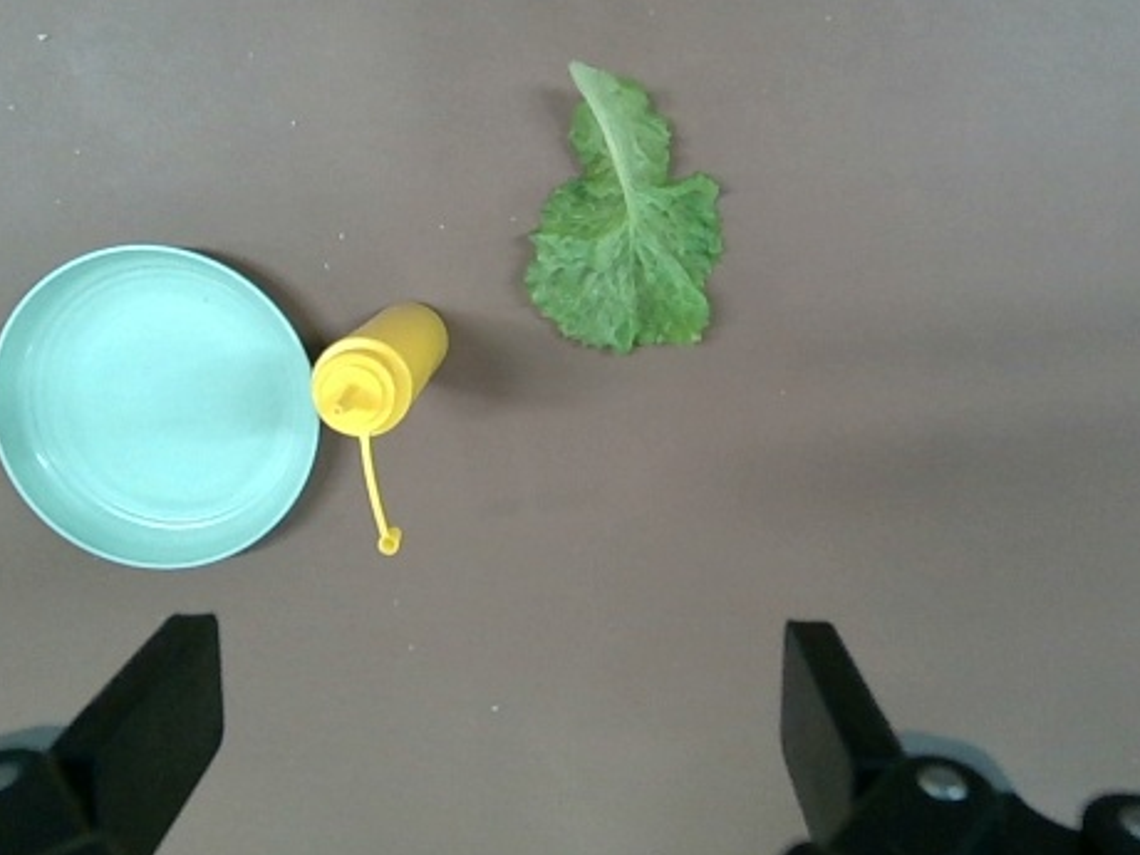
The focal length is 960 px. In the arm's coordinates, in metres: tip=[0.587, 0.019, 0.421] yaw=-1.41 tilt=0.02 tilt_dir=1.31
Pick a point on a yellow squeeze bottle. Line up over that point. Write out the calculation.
Yellow squeeze bottle: pixel (372, 375)
Spot straight below the gripper: (562, 319)
Error right in the image ≈ -0.082 m
Error up in the image ≈ -0.004 m
Image right, in the arm's axes = (cos(yaw), sin(yaw)) = (cos(-1.41), sin(-1.41)) = (0.160, -0.987)
Image up, in the arm's axes = (-sin(yaw), cos(yaw)) = (0.987, 0.160)
Move = error right × image right + error up × image up = -0.082 × (0.160, -0.987) + (-0.004) × (0.987, 0.160) = (-0.017, 0.080) m
Goal = tip + move = (0.587, 0.019) + (-0.017, 0.080) = (0.570, 0.099) m
Length of the move = √((-0.017)² + 0.080²) = 0.082 m
Lined up before moving (within 0.02 m)? 0.082 ≥ 0.02, so no
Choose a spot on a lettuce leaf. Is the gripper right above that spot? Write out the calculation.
Lettuce leaf: pixel (625, 239)
Spot straight below the gripper: (562, 319)
Error right in the image ≈ 0.038 m
Error up in the image ≈ 0.049 m
Image right, in the arm's axes = (cos(yaw), sin(yaw)) = (cos(-1.41), sin(-1.41)) = (0.160, -0.987)
Image up, in the arm's axes = (-sin(yaw), cos(yaw)) = (0.987, 0.160)
Move = error right × image right + error up × image up = 0.038 × (0.160, -0.987) + 0.049 × (0.987, 0.160) = (0.054, -0.030) m
Goal = tip + move = (0.587, 0.019) + (0.054, -0.030) = (0.641, -0.011) m
Length of the move = √(0.054² + (-0.030)²) = 0.062 m
Lined up (within 0.02 m)? 0.062 ≥ 0.02, so no
